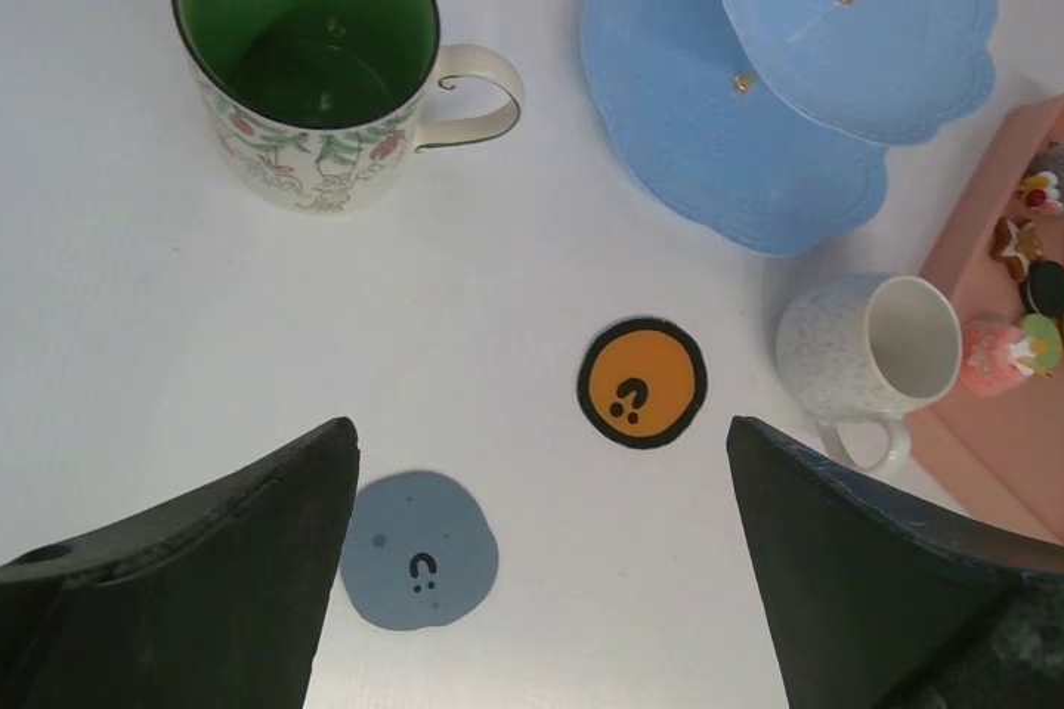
width (the cream mug at (866, 346)) (m): 0.10
nearest to cam (the tray at (1032, 451)|the green mug at (314, 70)): green mug
the cream mug at (866, 346) to the tray at (1032, 451) straight line (m): 0.25
the cream mug at (866, 346) distance from lens (m): 0.36
